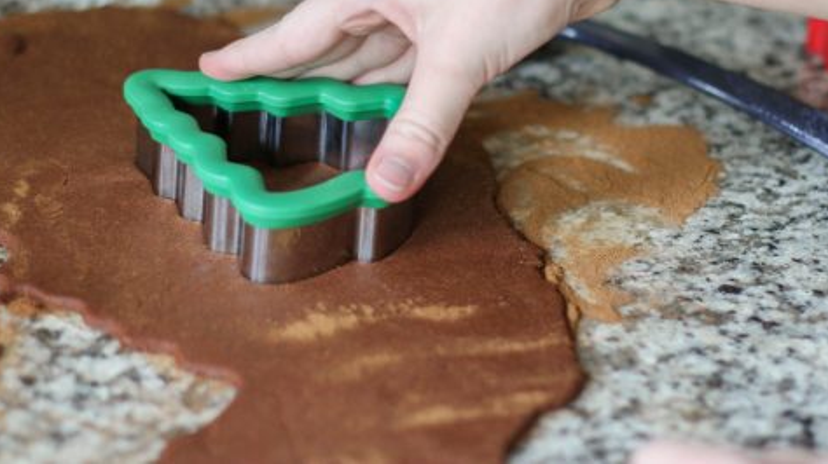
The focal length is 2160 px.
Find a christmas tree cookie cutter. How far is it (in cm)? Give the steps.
Location: (271, 131)
Edges: (124, 96), (411, 229)
Size in the image = √((411 − 124)² + (229 − 96)²) = 316 px
Real size ≈ 9.1 cm
Distance from the camera = focal length × real size / size in the image = 2160 × 9.1 / 316 = 62.2 cm
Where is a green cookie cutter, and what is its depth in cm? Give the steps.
Location: (257, 100)
Edges: (124, 100), (386, 204)
Size in the image = √((386 − 124)² + (204 − 100)²) = 282 px
Real size ≈ 8.2 cm
Distance from the camera = focal length × real size / size in the image = 2160 × 8.2 / 282 = 62.8 cm
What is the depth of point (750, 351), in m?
0.587
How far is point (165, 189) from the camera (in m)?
0.634
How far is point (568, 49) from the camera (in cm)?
76.8
